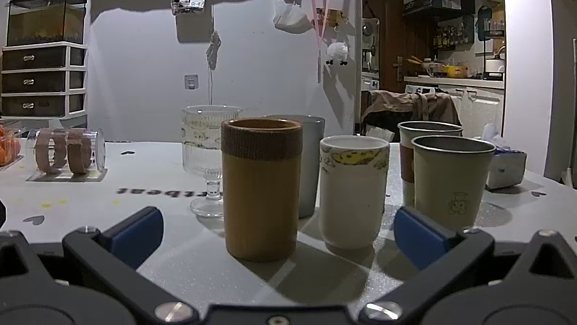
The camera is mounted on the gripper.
What's the white ceramic cup located at (353, 191)'s width (centimetres)? Use a full sentence.
Answer:
The breadth of the white ceramic cup located at (353, 191) is about 6.0 cm.
Compute the real length of the white ceramic cup located at (353, 191). (Unit: centimetres) Use a full sentence.
Answer:
A ruler laid along the white ceramic cup located at (353, 191) would read about 10.7 cm.
Can you tell me which is farther away, the brown bamboo cup located at (262, 189) or the tissue box located at (507, 167)? Use a full sentence.
Answer:
Depth comparison of the brown bamboo cup located at (262, 189) and the tissue box located at (507, 167): the farther is the tissue box.
What distance separates the white ceramic cup located at (353, 191) from the camera (centimetres)? Use a full sentence.
Answer:
The white ceramic cup located at (353, 191) lies at roughly 30.0 cm from the camera.
